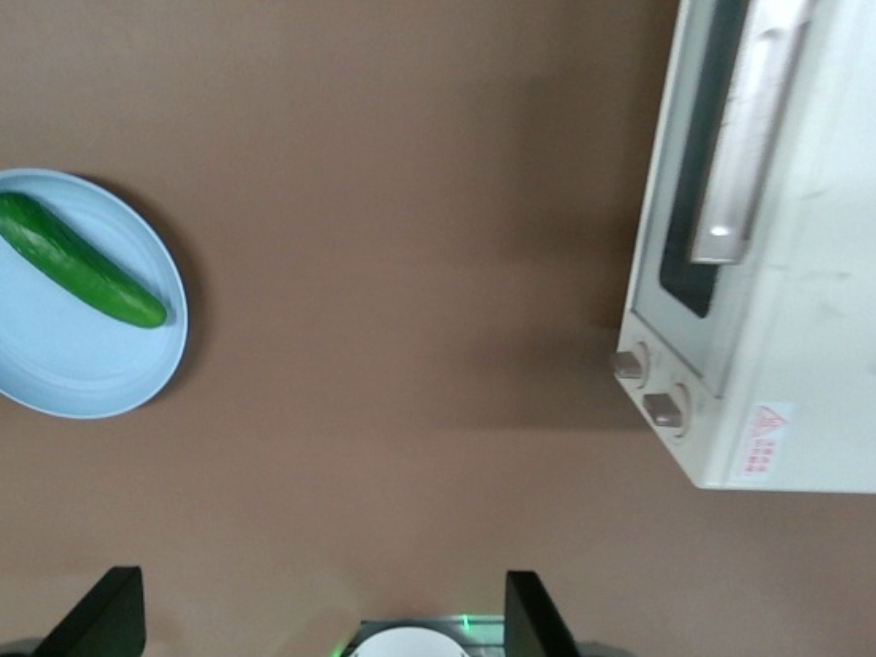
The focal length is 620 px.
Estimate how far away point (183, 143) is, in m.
0.50
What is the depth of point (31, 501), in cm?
64.8
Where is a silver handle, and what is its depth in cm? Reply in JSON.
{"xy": [778, 13], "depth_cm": 29.0}
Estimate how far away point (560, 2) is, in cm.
45.5
